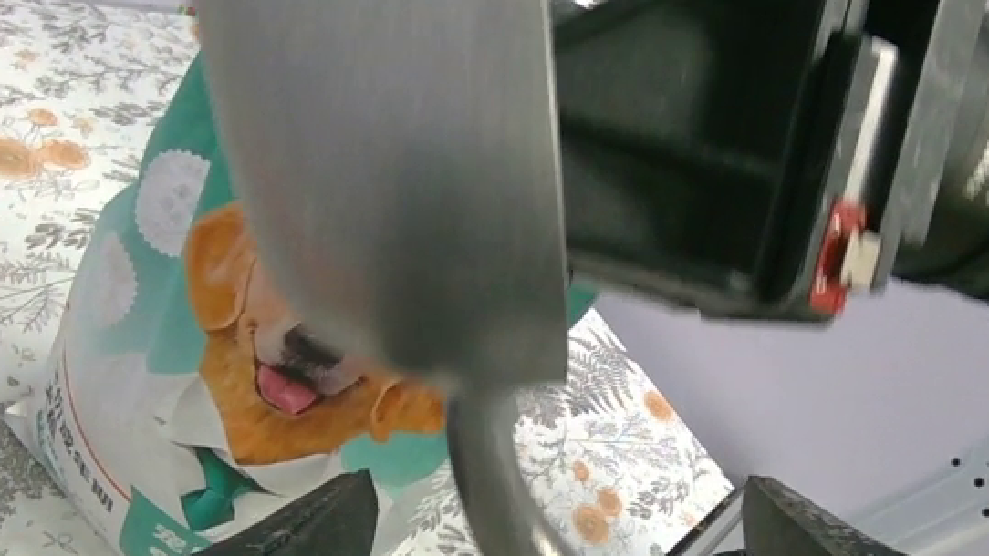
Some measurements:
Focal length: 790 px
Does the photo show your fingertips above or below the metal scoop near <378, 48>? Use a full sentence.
The fingertips appear below the metal scoop near <378, 48> in the photo.
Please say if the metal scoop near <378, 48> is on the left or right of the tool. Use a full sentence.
Horizontally, the metal scoop near <378, 48> is offset from the gripper to the left.
